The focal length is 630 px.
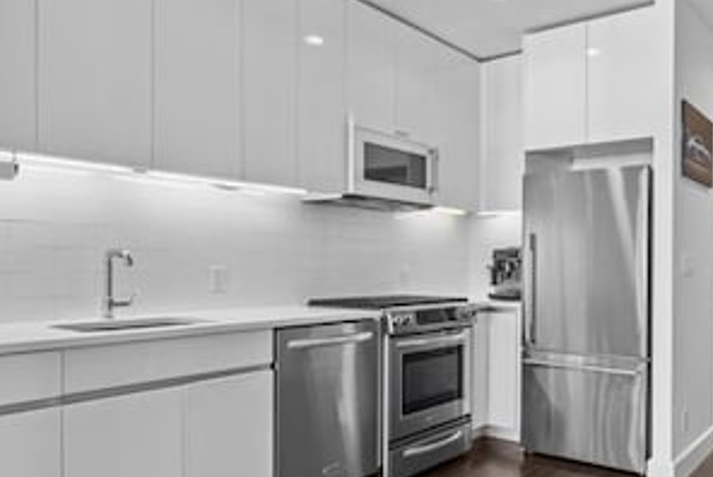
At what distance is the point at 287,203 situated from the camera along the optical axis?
3611 mm

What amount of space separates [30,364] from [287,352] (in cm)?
97

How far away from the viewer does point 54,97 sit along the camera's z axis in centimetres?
253

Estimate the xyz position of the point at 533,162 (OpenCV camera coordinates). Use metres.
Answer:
(1.13, -0.48, 3.85)

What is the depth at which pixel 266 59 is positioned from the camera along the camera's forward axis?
3155 mm

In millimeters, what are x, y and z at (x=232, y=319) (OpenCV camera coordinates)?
(-499, 358, 2917)

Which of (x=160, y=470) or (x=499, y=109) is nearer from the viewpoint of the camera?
(x=160, y=470)

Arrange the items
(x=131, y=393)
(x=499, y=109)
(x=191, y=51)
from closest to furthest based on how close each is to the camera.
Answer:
(x=131, y=393), (x=191, y=51), (x=499, y=109)

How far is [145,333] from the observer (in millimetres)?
2431

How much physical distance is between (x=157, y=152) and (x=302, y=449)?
4.56 ft

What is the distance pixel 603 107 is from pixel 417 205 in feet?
4.07

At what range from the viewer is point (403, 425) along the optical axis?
10.9ft

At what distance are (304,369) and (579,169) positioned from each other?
2.03m

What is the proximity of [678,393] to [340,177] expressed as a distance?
84.6 inches

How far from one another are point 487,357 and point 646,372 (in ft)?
3.75

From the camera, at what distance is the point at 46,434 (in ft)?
7.29

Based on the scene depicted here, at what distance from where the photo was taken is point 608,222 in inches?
132

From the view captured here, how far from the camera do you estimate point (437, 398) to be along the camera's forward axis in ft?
11.6

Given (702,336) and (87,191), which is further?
(702,336)

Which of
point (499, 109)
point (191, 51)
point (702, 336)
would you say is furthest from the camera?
point (499, 109)

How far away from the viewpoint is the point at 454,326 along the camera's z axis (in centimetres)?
367

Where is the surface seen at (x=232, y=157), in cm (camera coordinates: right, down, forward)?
(-51, -35, 302)

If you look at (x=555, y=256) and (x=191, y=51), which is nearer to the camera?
(x=191, y=51)
